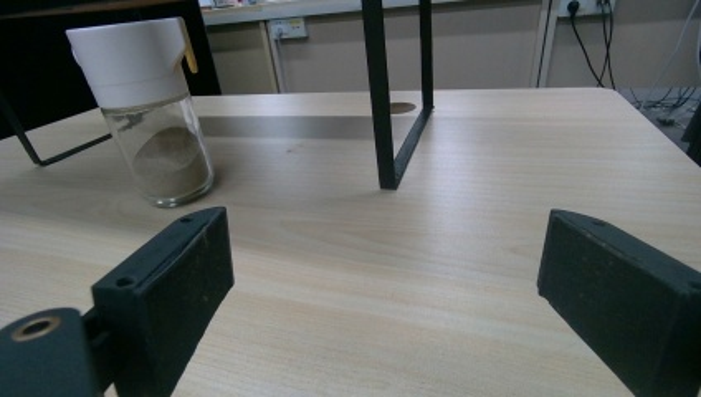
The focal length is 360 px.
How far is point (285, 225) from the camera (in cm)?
29.9
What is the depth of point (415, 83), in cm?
156.6
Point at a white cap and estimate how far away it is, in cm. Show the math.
Pixel: (128, 53)
Endpoints: (128, 24), (138, 104)
Size in the image = sqrt((138 - 128)**2 + (104 - 24)**2) = 81 px
True size ~ 6.0 cm
Depth = focal length * true size / size in the image = 360 * 6.0 / 81 = 26.7 cm
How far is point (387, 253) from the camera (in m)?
0.256
